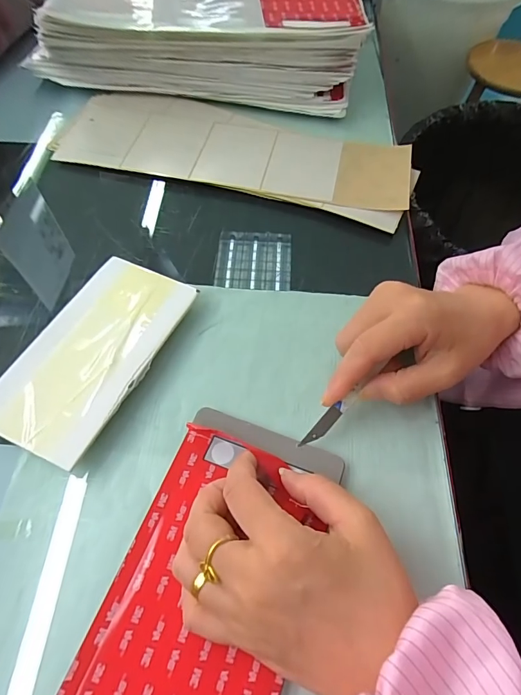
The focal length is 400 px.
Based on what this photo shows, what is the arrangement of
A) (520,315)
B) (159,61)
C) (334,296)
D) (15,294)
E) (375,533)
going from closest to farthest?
(375,533) → (520,315) → (334,296) → (159,61) → (15,294)

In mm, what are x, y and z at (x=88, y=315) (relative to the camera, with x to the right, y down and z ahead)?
(-123, -23, 296)

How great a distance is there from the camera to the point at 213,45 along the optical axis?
1.284 feet

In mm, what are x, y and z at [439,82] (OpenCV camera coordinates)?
(608, -896, 1349)

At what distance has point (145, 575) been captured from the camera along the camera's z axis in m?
0.221

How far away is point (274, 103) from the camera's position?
1.398 ft

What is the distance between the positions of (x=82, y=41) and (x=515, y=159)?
87.5 centimetres

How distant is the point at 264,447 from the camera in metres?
0.255

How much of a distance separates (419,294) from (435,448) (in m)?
0.103

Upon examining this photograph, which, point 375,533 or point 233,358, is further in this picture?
point 233,358

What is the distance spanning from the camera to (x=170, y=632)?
0.684 ft

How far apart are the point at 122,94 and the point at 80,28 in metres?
0.068

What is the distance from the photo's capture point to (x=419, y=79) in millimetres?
1305

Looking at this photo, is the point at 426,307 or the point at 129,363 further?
the point at 129,363

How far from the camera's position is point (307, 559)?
0.175 metres

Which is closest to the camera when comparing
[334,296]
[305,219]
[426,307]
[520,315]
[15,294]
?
[426,307]

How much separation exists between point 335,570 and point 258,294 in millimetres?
209

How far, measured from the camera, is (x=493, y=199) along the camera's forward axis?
3.034ft

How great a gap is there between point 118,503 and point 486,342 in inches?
9.96

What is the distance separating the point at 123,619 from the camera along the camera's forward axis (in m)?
0.212

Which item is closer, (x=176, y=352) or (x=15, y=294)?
(x=176, y=352)

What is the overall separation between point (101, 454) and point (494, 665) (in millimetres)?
226

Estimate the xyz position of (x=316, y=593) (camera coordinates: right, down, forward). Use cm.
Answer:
(2.4, 10.5, 17.1)
